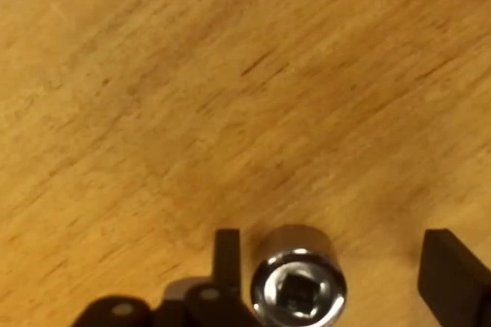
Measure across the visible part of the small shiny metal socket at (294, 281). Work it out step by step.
True span ≈ 2.6 cm
Endpoints: (251, 281), (344, 281)
Span in pixels = 344 − 251 = 93 px
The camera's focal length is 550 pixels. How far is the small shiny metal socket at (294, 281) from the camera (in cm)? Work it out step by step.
Depth = focal length × true span ÷ span in pixels = 550 × 2.6 ÷ 93 = 15.4 cm
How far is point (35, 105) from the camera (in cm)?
17.4
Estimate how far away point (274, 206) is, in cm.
17.6
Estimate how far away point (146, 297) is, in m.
0.18
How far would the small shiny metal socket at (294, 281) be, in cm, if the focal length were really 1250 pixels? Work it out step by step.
Depth = focal length × true span ÷ span in pixels = 1250 × 2.6 ÷ 93 = 34.9 cm
